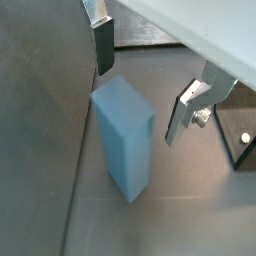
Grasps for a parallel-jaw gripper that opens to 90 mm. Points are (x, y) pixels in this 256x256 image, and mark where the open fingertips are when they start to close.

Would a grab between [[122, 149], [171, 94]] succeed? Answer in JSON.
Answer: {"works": false, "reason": "finger_hits_object"}

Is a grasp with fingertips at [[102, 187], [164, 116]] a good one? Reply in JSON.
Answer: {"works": true}

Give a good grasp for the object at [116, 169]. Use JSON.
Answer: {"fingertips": [[97, 151], [156, 126]]}

